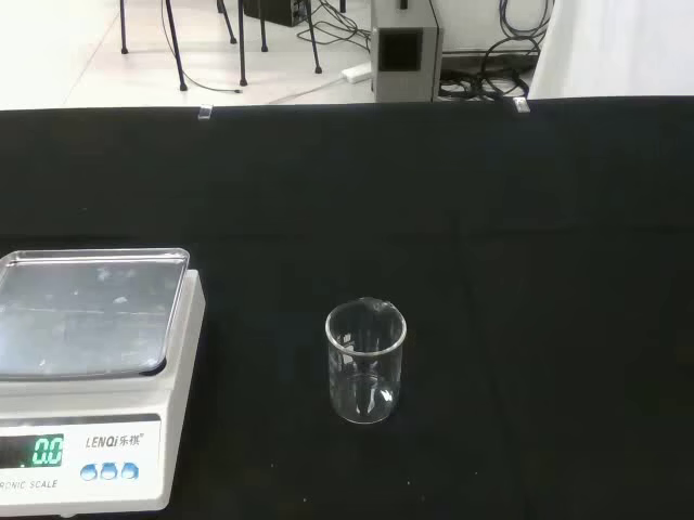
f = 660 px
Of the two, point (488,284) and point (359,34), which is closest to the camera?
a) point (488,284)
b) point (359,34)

a) point (488,284)

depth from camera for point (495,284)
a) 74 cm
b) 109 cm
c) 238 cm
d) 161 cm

a) 74 cm

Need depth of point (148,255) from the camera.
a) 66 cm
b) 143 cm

a) 66 cm

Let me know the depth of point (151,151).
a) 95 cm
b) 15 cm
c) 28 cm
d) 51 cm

a) 95 cm

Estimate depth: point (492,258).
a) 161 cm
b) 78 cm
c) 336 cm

b) 78 cm

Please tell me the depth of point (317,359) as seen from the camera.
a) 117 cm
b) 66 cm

b) 66 cm

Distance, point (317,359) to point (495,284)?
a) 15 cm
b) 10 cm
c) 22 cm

c) 22 cm

